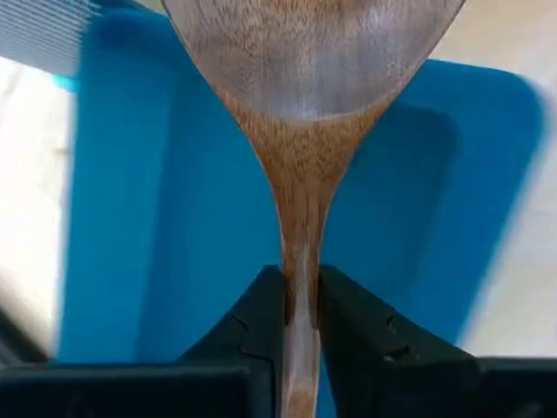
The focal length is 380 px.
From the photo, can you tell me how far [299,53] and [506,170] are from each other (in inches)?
5.84

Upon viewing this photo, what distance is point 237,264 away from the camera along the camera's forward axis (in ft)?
0.780

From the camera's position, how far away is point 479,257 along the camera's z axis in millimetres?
198

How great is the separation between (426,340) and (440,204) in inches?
5.93

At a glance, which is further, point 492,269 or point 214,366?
point 492,269

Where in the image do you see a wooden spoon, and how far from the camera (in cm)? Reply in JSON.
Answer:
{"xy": [309, 128], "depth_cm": 7.3}

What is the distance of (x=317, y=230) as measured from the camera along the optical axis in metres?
0.082

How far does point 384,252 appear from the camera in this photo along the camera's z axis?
0.700 feet

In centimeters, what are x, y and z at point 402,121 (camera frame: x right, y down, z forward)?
(6.3, -4.5, 19.5)

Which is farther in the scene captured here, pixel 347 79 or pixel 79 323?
pixel 79 323

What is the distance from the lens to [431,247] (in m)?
0.206

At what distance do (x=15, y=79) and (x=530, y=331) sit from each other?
1.184ft

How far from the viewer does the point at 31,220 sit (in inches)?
11.09

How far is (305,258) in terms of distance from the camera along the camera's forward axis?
8.5 centimetres

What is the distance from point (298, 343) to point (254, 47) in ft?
0.218

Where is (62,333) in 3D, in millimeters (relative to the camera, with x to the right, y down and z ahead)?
(-121, 70, 202)

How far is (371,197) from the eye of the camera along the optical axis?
20.8cm
